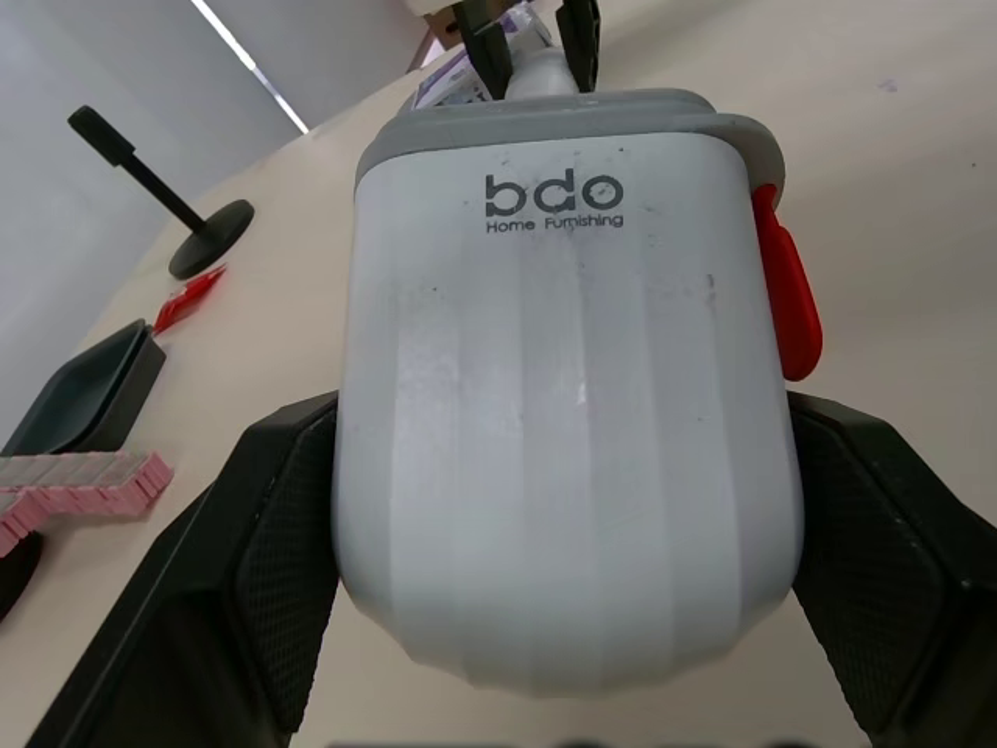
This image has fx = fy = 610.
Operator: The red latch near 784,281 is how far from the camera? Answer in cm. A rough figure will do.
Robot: About 9 centimeters from the camera.
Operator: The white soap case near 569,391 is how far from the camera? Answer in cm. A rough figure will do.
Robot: About 7 centimeters from the camera.
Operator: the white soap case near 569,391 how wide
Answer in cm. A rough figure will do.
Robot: roughly 6 centimeters
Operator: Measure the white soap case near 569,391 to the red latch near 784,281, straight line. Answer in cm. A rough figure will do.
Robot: I'd say 5 centimeters.
